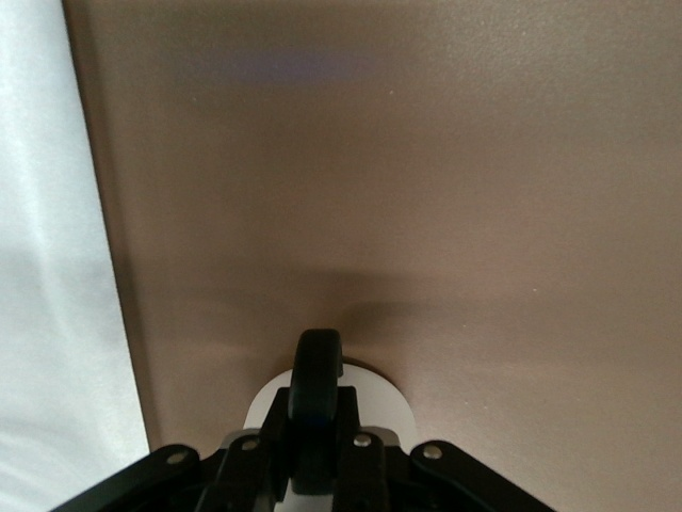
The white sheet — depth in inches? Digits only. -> 9.3
